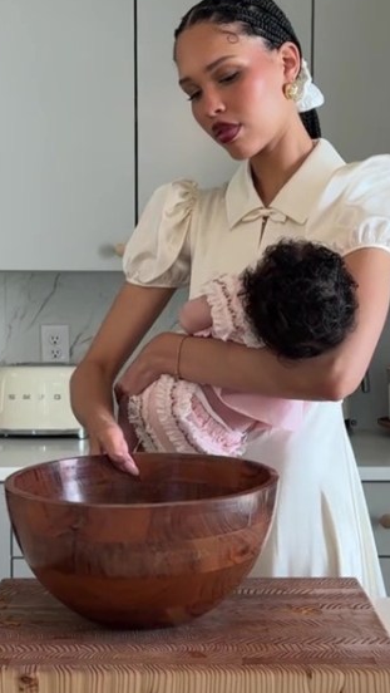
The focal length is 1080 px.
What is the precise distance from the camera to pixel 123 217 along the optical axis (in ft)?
7.63

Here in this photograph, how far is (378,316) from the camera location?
1.19 meters

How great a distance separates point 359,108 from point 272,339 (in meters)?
1.43

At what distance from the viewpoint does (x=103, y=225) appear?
233 cm

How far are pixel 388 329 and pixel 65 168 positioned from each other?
91cm

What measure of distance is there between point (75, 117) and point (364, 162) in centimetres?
110

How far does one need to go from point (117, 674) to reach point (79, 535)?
0.11 metres

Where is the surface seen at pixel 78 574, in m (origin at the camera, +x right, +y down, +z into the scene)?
(-0.09, 0.18, 0.84)

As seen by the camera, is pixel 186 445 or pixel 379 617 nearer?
pixel 379 617

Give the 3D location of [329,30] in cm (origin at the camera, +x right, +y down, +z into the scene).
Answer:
(29, -67, 229)

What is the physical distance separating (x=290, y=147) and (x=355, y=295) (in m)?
0.43

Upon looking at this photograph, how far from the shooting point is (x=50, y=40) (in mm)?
2279

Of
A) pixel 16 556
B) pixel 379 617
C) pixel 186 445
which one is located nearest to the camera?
pixel 379 617

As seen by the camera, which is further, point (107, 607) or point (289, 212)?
point (289, 212)

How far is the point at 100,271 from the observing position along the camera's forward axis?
2576 millimetres

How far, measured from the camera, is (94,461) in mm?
1038

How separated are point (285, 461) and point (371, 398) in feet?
4.32

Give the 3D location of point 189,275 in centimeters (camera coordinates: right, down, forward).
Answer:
(-1, -10, 150)

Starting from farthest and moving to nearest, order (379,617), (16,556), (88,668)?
(16,556) > (379,617) > (88,668)

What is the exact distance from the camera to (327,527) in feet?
4.64

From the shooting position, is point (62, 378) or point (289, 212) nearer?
point (289, 212)

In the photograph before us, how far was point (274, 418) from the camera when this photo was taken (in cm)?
126

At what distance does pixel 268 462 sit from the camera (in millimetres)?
1416
